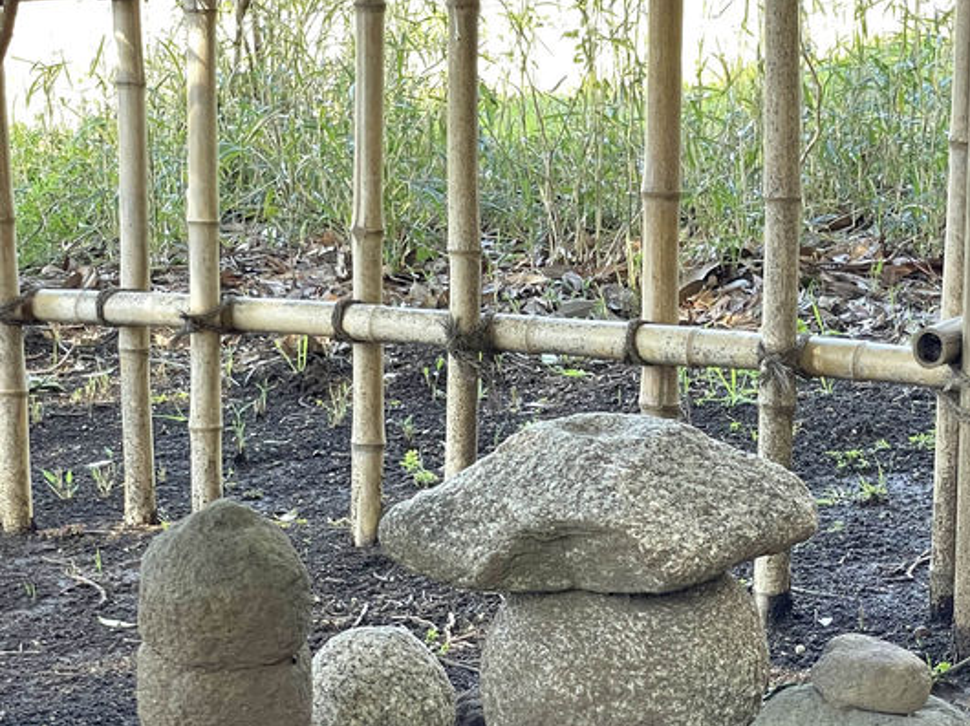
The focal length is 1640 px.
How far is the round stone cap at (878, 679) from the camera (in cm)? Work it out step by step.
Edge pixels: (814, 664), (932, 686)
Actual size ≈ 14.5 cm
Size in pixels = √((932 - 814)² + (686 - 664)²) = 120 px
Distance = focal length × actual size / size in pixels = 1640 × 14.5 / 120 = 198.2 cm
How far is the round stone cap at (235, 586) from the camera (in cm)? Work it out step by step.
Edge pixels: (138, 588), (310, 588)
Actual size ≈ 22.3 cm
Size in pixels = 310 - 138 = 172 px
Distance = focal length × actual size / size in pixels = 1640 × 22.3 / 172 = 212.6 cm
